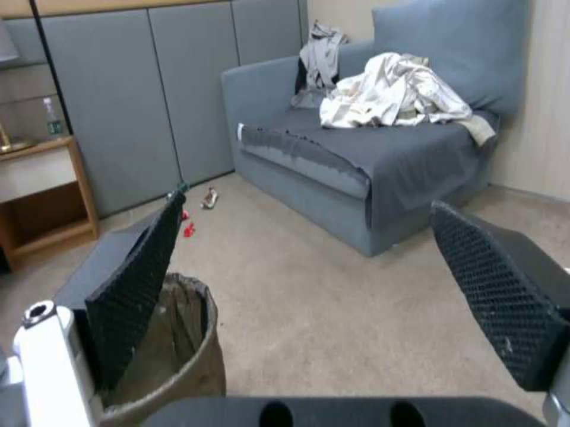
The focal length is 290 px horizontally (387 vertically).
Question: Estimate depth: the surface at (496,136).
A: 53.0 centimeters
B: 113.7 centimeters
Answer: B

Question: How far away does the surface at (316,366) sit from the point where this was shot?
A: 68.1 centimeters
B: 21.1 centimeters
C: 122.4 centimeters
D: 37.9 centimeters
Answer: A

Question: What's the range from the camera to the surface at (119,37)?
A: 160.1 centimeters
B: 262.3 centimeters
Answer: A

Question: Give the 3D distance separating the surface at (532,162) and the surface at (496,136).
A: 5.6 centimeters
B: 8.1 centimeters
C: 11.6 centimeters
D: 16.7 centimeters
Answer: D

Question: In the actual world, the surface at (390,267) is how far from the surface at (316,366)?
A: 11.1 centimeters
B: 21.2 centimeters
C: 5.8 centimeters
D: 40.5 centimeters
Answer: D

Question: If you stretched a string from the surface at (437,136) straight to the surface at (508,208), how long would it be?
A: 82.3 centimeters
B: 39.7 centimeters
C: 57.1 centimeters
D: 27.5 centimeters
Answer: B

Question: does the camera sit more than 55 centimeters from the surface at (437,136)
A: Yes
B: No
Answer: A

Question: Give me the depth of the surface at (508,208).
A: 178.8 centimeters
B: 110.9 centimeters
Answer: B

